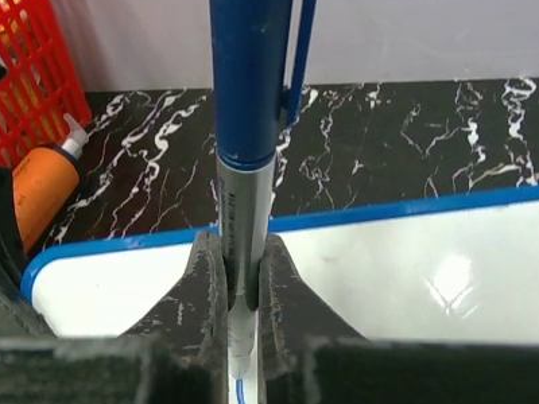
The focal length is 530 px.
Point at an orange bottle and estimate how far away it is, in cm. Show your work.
Position in the image: (51, 183)
Edges: (19, 163), (68, 199)
Apparent size = √((68 − 19)² + (199 − 163)²) = 61 px
Real size ≈ 5.6 cm
Distance from the camera = focal length × real size / apparent size = 530 × 5.6 / 61 = 48.7 cm
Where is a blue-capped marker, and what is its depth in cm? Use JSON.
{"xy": [254, 55], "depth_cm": 7.4}
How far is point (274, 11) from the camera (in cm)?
7.0
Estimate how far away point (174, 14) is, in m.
0.570
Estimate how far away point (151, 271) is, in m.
0.212
